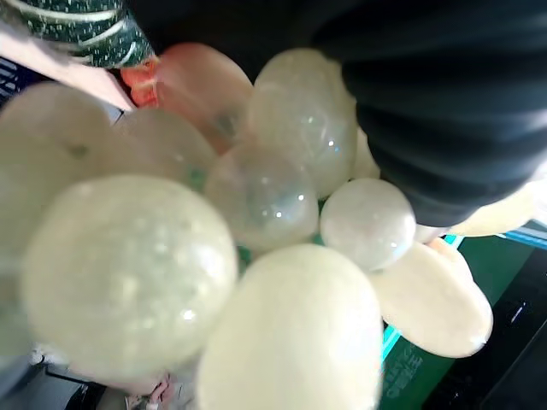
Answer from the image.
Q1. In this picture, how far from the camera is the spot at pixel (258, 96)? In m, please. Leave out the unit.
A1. 0.063

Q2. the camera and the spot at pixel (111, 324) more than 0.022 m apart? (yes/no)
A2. yes

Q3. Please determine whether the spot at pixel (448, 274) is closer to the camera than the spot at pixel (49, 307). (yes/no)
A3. no

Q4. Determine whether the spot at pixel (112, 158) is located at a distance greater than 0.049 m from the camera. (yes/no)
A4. yes

